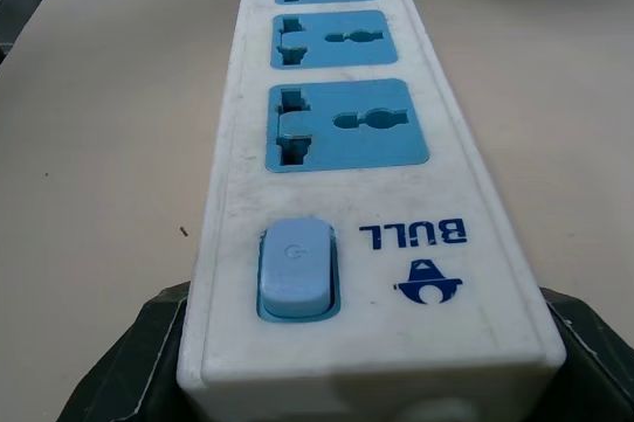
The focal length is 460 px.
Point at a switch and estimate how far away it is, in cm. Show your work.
Pixel: (296, 247)
Endpoints: (261, 267), (331, 267)
Span in pixels = 331 - 261 = 70 px
Physical span ≈ 1.0 cm
Depth = focal length * physical span / span in pixels = 460 * 1.0 / 70 = 6.6 cm
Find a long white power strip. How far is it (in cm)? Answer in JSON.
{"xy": [366, 311], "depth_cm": 6.6}
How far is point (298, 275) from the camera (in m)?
0.07
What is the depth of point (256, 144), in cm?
8.9
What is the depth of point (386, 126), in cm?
9.9
